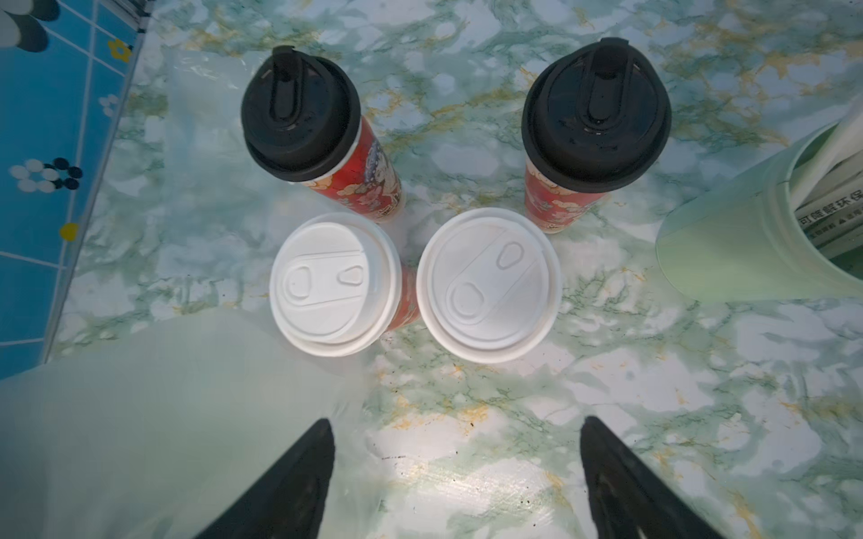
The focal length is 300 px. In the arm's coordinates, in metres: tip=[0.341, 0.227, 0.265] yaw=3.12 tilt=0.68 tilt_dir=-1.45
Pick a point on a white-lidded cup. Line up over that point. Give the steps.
White-lidded cup: pixel (490, 281)
Where the gripper would land: (474, 360)
Offset right in the picture ≈ 0.015 m
Offset up in the picture ≈ 0.056 m
Picture right, in the arm's axes = (cos(yaw), sin(yaw)) = (cos(3.12), sin(3.12)) = (-1.000, 0.022)
Picture up, in the arm's axes = (-sin(yaw), cos(yaw)) = (-0.022, -1.000)
Move = offset right * picture right + offset up * picture up = 0.015 * (-1.000, 0.022) + 0.056 * (-0.022, -1.000) = (-0.016, -0.056) m
Goal = tip + move = (0.341, 0.227) + (-0.016, -0.056) = (0.325, 0.171) m
Distance to move = sqrt((-0.016)^2 + (-0.056)^2) = 0.058 m
Lined up already (within 0.02 m)? 0.058 >= 0.02, so no
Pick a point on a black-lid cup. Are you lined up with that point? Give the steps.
Black-lid cup: pixel (598, 107)
Where the gripper would land: (474, 360)
Offset right in the picture ≈ 0.079 m
Offset up in the picture ≈ 0.153 m
Picture right, in the arm's axes = (cos(yaw), sin(yaw)) = (cos(3.12), sin(3.12)) = (-1.000, 0.022)
Picture up, in the arm's axes = (-sin(yaw), cos(yaw)) = (-0.022, -1.000)
Move = offset right * picture right + offset up * picture up = 0.079 * (-1.000, 0.022) + 0.153 * (-0.022, -1.000) = (-0.082, -0.151) m
Goal = tip + move = (0.341, 0.227) + (-0.082, -0.151) = (0.259, 0.076) m
Distance to move = sqrt((-0.082)^2 + (-0.151)^2) = 0.172 m
Lined up (within 0.02 m)? 0.172 >= 0.02, so no
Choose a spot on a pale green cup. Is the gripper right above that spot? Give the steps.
Pale green cup: pixel (735, 251)
Where the gripper would land: (474, 360)
Offset right in the picture ≈ 0.203 m
Offset up in the picture ≈ 0.088 m
Picture right, in the arm's axes = (cos(yaw), sin(yaw)) = (cos(3.12), sin(3.12)) = (-1.000, 0.022)
Picture up, in the arm's axes = (-sin(yaw), cos(yaw)) = (-0.022, -1.000)
Move = offset right * picture right + offset up * picture up = 0.203 * (-1.000, 0.022) + 0.088 * (-0.022, -1.000) = (-0.205, -0.084) m
Goal = tip + move = (0.341, 0.227) + (-0.205, -0.084) = (0.136, 0.143) m
Distance to move = sqrt((-0.205)^2 + (-0.084)^2) = 0.222 m
Lined up (within 0.02 m)? 0.222 >= 0.02, so no
